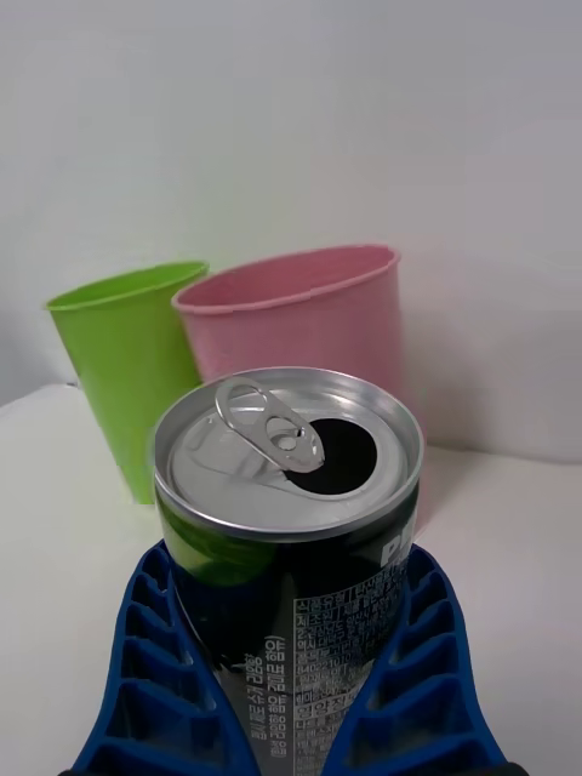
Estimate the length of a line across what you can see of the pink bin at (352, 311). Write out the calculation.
True size ≈ 14.9 cm
Edge pixels: (186, 330), (400, 321)
Size in pixels = √((400 - 186)² + (330 - 321)²) = 214 px
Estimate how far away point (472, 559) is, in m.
0.357
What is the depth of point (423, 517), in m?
0.409
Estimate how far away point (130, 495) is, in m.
0.538
